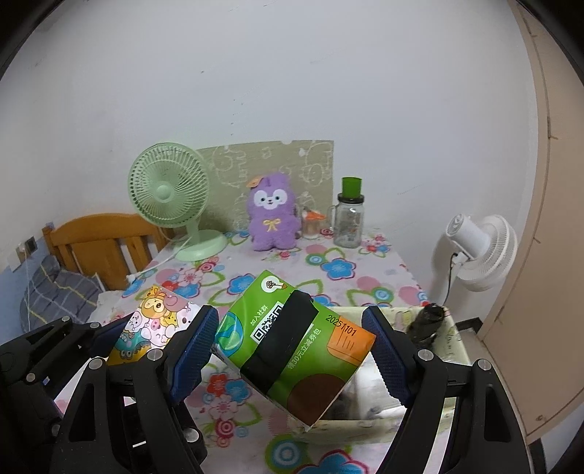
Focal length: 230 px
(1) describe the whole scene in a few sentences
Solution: A table with a colorful floral cover stands against a pale wall, holding a mint green fan, a purple plush toy, a jar with a green lid and a white open bin. A wooden chair is on the left and a white fan is on the right. Black gripper parts fill the lower corners, with a green packet between them and a cartoon-printed item to the left.
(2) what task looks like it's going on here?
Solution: A gripper seems to be handling a packet over a table with an open bin on it, possibly to sort or put it away.
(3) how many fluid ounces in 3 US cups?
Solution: 3 US cups is 24 US fluid ounces.
(4) Please give distance of the pale fabric bin at (449, 328) from the white fan at (481, 252). Give it in cm.
Solution: Approximately 55 centimeters.
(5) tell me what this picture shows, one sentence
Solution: A wrist or gripper camera view of black gripper parts and a green packet in front of a floral-covered table with fans, a plush toy and a white bin.
(6) Which is closer: the green tissue pack at (292, 339), the pale fabric bin at (449, 328)?
Solution: Looks like the green tissue pack.
